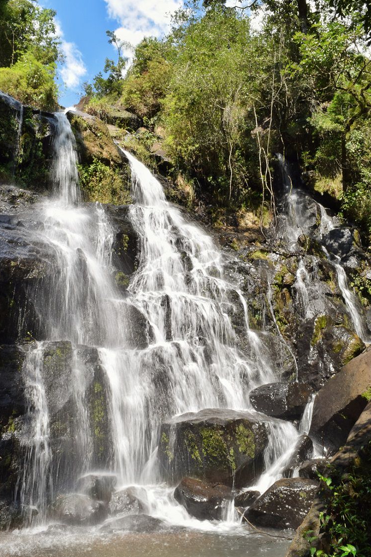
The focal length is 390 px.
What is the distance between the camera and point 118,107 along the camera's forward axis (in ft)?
86.5

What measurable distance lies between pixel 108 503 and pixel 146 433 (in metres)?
1.82

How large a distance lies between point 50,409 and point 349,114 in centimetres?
1534

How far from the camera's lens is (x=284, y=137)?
19803mm

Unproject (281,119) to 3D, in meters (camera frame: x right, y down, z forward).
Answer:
(4.63, -7.68, 18.93)

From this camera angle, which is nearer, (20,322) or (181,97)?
(20,322)

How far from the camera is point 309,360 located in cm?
1029

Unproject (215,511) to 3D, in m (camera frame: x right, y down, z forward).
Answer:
(0.49, 3.78, 6.34)

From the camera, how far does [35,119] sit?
15706 mm

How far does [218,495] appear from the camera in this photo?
6.58 metres

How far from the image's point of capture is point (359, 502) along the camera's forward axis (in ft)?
10.3

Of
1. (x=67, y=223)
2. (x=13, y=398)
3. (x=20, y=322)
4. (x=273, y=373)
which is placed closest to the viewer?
(x=13, y=398)

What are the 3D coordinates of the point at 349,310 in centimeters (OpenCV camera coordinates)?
(549, 106, 1304)

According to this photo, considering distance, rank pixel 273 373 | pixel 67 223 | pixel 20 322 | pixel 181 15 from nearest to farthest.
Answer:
pixel 20 322, pixel 273 373, pixel 67 223, pixel 181 15

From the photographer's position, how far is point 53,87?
19.4 m

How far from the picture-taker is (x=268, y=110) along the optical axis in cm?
1946

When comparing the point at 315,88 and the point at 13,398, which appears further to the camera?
the point at 315,88

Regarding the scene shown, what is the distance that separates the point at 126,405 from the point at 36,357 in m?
2.14

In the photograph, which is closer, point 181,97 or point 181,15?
point 181,97

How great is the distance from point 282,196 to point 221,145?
3.84 meters

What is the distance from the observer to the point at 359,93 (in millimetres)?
16110

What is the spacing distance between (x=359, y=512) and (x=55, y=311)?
7721 mm

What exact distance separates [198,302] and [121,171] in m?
8.69
